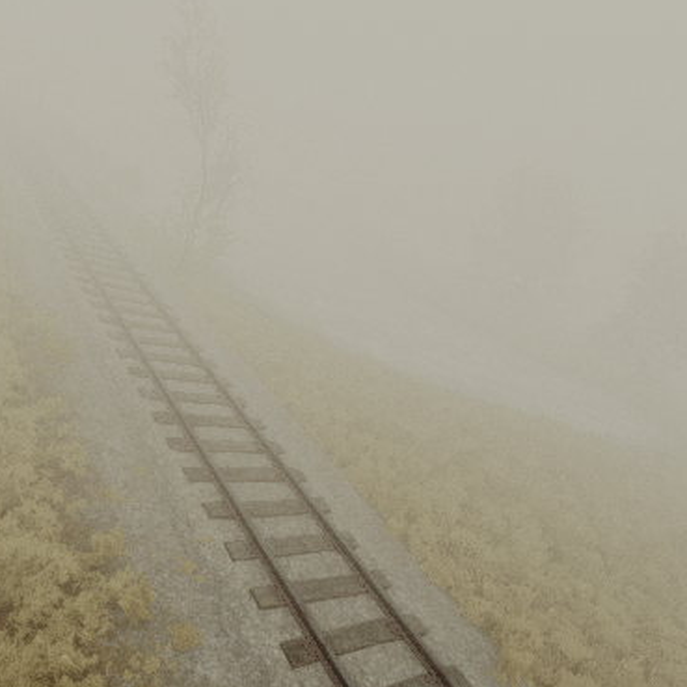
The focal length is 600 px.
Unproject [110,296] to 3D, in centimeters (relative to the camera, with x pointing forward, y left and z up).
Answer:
(1748, 668, 131)

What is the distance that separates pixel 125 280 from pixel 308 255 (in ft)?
83.1

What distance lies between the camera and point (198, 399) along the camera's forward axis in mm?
13443

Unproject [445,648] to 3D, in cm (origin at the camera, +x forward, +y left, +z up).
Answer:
(885, -157, -465)

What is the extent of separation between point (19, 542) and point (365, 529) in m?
5.95

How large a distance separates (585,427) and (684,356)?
54.3 ft

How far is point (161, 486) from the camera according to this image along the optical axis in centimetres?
1018

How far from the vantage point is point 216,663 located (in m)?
7.32

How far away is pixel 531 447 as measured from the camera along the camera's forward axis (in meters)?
20.0

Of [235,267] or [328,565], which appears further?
[235,267]

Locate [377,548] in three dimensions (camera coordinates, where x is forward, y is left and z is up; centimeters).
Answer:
(1095, -64, -383)

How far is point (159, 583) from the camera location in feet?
27.1

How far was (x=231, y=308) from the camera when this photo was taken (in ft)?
76.1

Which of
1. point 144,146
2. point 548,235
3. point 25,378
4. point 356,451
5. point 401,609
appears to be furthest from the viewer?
point 144,146

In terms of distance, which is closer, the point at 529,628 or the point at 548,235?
the point at 529,628

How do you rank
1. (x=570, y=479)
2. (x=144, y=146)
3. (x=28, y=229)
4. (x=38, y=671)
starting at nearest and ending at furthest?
(x=38, y=671)
(x=570, y=479)
(x=28, y=229)
(x=144, y=146)

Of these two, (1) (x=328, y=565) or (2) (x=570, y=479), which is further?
(2) (x=570, y=479)

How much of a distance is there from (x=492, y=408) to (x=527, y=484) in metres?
6.41

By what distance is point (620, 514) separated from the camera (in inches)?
686
